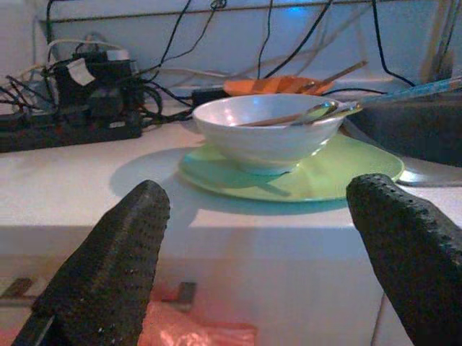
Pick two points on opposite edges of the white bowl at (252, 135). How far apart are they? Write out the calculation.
True span ≈ 12.5 cm
Endpoints: (206, 138), (336, 131)
Apparent span = √((336 − 206)² + (138 − 131)²) = 130 px
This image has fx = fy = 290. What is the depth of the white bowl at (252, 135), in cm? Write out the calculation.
Depth = focal length × true span / apparent span = 290 × 12.5 / 130 = 27.9 cm
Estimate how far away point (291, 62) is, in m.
0.676
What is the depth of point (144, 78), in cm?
71.0
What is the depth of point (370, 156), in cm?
33.2
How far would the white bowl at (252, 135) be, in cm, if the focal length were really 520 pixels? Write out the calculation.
Depth = focal length × true span / apparent span = 520 × 12.5 / 130 = 50.0 cm
